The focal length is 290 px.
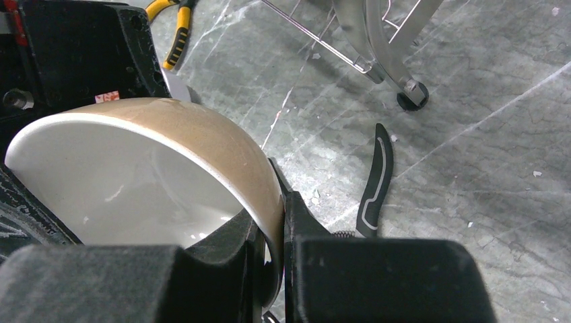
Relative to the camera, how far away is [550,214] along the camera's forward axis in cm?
19.2

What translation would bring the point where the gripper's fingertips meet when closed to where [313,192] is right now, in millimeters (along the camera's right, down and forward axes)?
(28, 13, 139)

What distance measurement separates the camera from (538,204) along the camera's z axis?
195 millimetres

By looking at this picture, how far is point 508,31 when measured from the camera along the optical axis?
0.206 metres

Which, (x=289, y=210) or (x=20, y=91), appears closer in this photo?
(x=289, y=210)

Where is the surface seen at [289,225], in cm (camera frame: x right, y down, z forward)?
(-0.1, 2.2, 9.8)

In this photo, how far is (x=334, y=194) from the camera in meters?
0.276

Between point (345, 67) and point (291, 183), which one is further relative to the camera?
point (291, 183)

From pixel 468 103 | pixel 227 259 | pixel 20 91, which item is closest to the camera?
pixel 227 259

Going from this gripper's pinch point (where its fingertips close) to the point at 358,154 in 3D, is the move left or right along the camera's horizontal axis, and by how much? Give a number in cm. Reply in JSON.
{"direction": "right", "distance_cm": 6.7}

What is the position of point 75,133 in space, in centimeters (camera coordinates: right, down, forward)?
(-9.1, -1.1, 12.2)

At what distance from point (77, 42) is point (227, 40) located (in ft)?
0.728

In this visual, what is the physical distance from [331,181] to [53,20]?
22.5cm

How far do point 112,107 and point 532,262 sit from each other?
10.34 inches

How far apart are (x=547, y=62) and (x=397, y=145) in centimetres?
11.1

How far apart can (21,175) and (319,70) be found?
237 mm

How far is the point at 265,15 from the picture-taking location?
12.74 inches

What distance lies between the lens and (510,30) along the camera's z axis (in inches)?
8.06

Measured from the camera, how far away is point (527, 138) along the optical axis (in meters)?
0.199

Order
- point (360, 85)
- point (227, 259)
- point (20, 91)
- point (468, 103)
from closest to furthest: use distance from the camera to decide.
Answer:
1. point (227, 259)
2. point (20, 91)
3. point (468, 103)
4. point (360, 85)

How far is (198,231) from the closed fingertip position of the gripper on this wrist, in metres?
0.061

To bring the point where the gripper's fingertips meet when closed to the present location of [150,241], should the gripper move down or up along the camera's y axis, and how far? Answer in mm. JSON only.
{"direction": "down", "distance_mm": 28}

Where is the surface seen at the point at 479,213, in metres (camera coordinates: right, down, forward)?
(0.139, 0.039, 0.214)

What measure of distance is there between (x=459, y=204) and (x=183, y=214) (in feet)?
0.649

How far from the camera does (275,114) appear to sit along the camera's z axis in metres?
0.314

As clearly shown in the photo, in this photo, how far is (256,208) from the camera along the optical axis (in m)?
0.105
